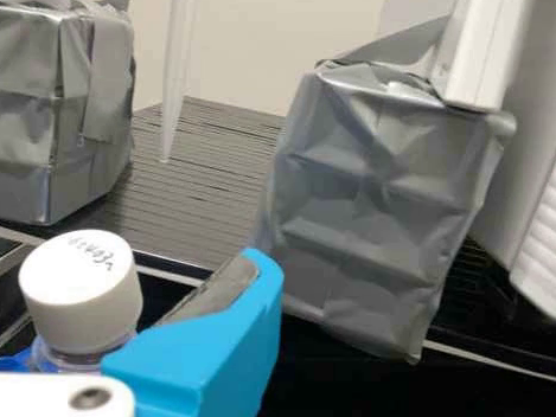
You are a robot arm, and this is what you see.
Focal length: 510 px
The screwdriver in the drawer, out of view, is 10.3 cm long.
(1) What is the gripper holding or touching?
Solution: Apparently a clear bottle with a white lid
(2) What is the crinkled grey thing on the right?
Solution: It looks like a shiny foil or plastic package.
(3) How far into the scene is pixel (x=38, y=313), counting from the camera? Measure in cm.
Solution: 17.3
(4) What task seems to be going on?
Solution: Handling a small bottle
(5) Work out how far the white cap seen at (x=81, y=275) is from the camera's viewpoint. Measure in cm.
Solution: 17.9
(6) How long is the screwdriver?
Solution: The screwdriver is 10.3 cm long.
